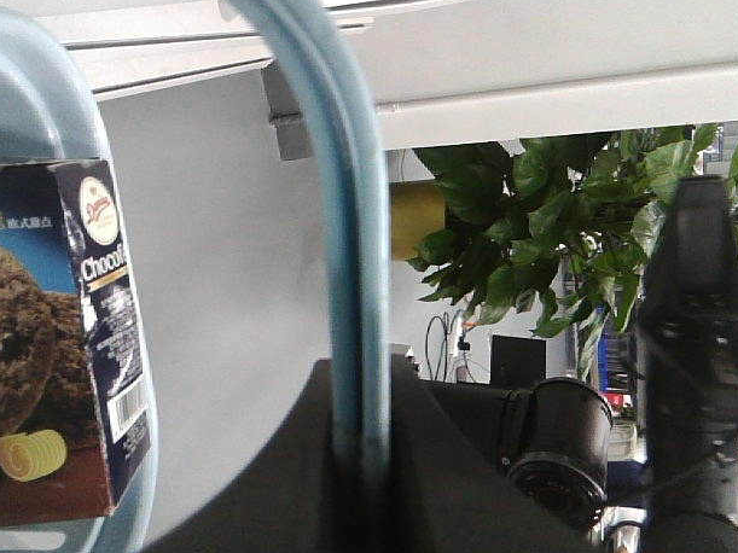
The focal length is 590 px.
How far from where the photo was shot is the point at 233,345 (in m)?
1.441

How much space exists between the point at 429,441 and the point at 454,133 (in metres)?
1.474

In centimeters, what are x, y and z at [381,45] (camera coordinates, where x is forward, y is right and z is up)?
(148.6, 3.1, 58.3)

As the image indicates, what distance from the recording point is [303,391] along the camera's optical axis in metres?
0.107

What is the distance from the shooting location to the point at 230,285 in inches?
56.69

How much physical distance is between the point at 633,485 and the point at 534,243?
1361 mm

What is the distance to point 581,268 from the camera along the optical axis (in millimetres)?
1776

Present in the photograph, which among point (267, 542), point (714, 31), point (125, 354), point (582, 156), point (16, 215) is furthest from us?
point (582, 156)

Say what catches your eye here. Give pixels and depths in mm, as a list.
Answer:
- handle [353, 226]: 85 mm
- box [60, 347]: 201 mm

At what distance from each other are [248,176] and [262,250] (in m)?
0.195

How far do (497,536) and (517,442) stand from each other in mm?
368

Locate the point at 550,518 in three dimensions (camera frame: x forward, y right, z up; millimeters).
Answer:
(72, 21, -28)

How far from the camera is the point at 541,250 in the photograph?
1.713 m

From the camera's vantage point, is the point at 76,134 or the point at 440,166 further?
the point at 440,166

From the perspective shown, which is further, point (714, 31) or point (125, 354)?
point (714, 31)

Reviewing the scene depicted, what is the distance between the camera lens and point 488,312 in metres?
1.696

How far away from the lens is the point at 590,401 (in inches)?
17.06

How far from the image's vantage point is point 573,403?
0.428m
